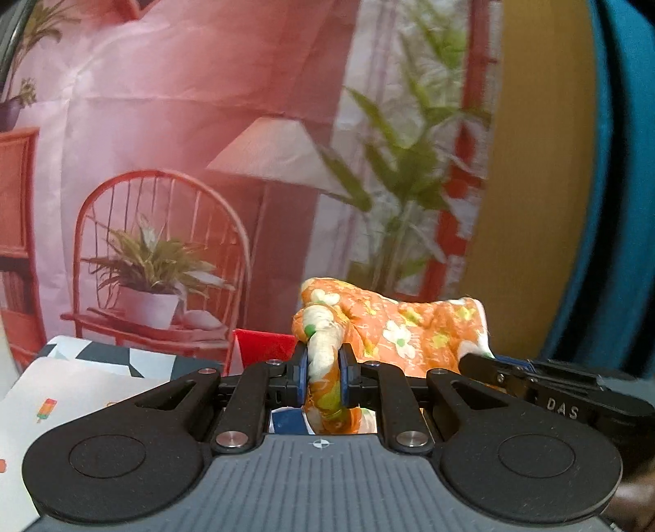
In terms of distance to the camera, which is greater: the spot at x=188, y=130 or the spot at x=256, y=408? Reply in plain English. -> The spot at x=188, y=130 is the more distant one.
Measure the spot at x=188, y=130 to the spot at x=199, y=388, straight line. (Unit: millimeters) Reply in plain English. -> My estimate is 536 mm.
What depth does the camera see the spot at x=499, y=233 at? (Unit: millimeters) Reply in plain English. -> Its depth is about 634 mm.
